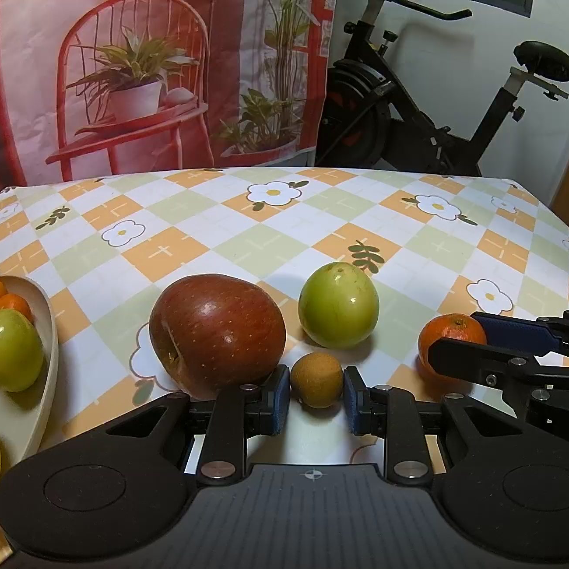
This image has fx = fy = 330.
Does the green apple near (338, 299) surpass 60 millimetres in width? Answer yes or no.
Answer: no
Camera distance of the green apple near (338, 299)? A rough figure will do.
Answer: approximately 167 millimetres
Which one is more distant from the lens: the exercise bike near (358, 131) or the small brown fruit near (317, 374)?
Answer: the exercise bike
